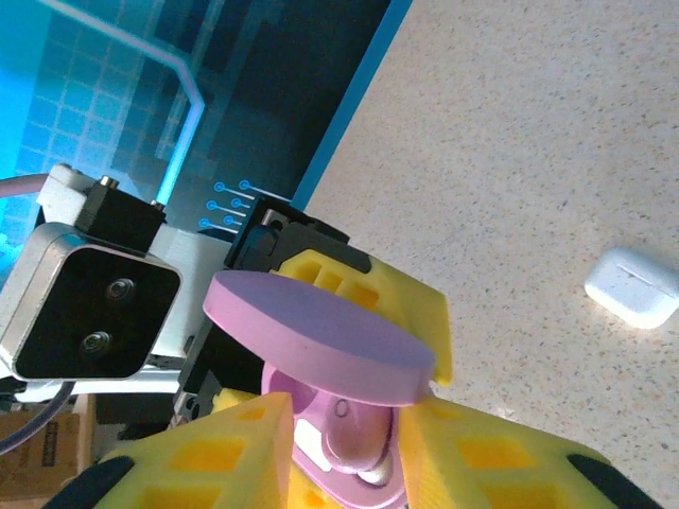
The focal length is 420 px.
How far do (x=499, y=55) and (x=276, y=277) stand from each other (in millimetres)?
461

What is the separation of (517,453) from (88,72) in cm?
67.9

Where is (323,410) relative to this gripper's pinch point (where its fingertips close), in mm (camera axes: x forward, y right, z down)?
(17, -6, 6)

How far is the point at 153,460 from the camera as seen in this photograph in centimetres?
6.3

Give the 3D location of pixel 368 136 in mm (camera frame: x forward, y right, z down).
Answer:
(622, 41, -183)

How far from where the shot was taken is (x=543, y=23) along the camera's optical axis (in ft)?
1.38

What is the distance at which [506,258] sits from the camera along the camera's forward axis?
0.40 m

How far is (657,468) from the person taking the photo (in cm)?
27.5

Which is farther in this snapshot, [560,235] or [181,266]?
[560,235]

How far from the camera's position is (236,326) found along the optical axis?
8.5 centimetres

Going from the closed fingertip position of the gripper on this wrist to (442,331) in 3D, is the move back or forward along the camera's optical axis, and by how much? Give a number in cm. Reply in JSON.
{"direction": "forward", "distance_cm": 2.9}

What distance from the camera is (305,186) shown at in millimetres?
752

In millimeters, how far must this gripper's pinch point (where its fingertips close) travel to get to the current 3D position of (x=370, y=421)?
8

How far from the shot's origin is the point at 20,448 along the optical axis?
1655 millimetres

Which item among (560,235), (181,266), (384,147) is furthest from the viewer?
(384,147)

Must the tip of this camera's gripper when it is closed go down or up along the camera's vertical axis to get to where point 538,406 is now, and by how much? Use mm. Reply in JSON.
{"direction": "down", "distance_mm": 89}

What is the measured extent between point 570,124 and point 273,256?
1.149ft

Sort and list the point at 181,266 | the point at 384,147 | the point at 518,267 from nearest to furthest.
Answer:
the point at 181,266 < the point at 518,267 < the point at 384,147

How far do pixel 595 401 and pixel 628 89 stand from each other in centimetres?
25.5

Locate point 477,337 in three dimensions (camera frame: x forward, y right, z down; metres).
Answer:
(0.402, 0.133, 0.077)

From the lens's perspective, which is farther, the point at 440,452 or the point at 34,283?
the point at 34,283

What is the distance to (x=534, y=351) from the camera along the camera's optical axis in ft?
1.17

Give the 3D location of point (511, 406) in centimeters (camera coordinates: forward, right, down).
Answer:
(36.1, 14.9, 12.9)

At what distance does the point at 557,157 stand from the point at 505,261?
106 mm

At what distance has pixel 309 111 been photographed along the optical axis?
717mm

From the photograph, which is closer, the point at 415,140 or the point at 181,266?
the point at 181,266

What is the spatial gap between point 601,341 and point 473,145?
24.3 centimetres
